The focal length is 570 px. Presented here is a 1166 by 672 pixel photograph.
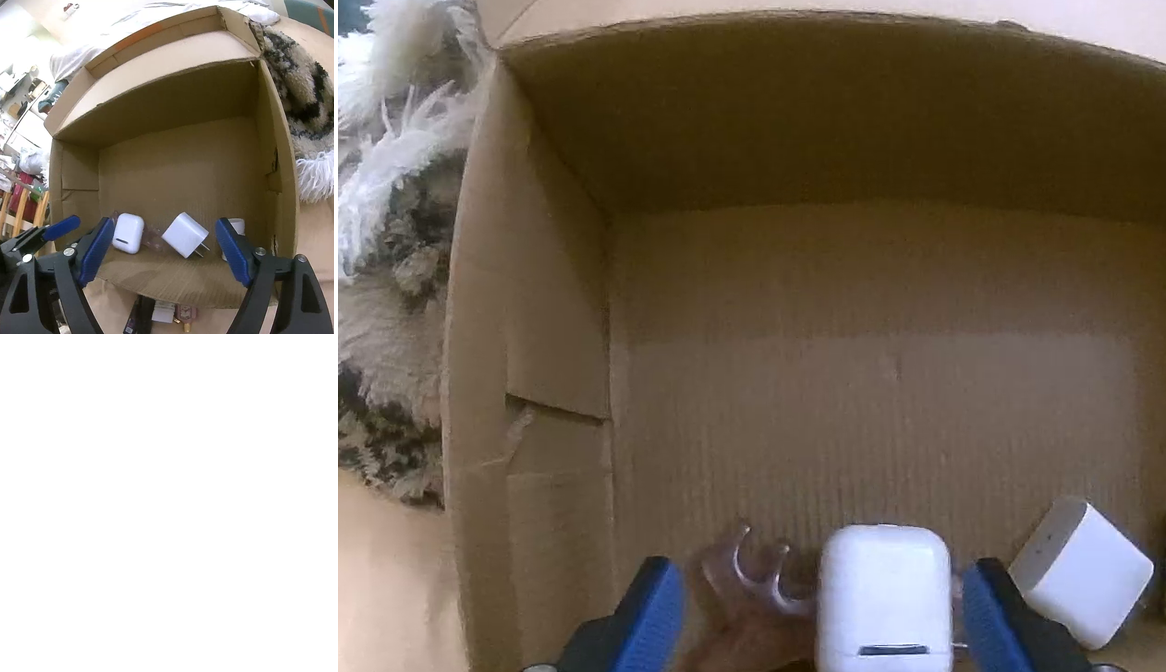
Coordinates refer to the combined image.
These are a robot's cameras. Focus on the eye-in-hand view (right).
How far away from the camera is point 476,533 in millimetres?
104

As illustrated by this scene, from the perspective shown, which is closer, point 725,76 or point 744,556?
point 725,76

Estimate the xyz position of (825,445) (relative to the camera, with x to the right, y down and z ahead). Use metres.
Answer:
(0.025, 0.038, 0.194)

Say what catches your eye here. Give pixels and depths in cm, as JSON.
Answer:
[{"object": "cardboard box", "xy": [534, 306], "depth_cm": 14.5}, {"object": "white earbud case", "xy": [885, 611], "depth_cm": 15.1}]

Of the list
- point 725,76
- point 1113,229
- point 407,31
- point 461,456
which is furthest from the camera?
point 1113,229

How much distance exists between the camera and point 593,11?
12.4 centimetres

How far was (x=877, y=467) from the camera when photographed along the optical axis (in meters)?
0.191

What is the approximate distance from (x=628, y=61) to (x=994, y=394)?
0.163m

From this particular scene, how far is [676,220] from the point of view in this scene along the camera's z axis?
0.703 ft

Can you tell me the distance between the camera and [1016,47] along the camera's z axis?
116mm

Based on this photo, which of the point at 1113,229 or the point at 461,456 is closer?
the point at 461,456

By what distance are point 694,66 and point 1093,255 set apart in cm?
17.4

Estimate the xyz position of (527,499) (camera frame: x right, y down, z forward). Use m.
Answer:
(-0.057, 0.039, 0.131)

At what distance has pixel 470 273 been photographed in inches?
4.42

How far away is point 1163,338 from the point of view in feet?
0.640

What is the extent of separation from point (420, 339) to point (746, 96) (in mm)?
135

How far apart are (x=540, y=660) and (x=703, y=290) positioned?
0.136 m

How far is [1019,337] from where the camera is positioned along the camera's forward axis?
198 millimetres
